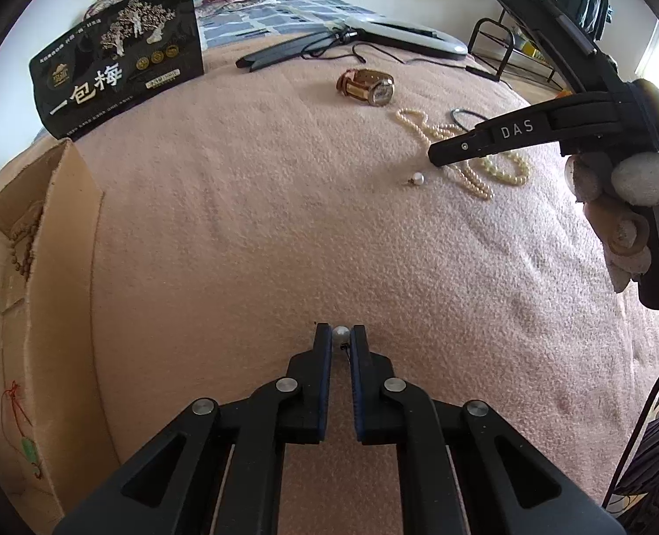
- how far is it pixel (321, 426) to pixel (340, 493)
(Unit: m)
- I get 0.069 meters.
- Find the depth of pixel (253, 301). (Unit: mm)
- Somewhere near 135 millimeters.
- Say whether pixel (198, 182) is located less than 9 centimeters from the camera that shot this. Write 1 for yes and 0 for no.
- 0
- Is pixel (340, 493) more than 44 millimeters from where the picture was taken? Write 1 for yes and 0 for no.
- 1
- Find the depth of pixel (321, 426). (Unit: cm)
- Pixel (321, 426) sits about 6.6 centimeters away.
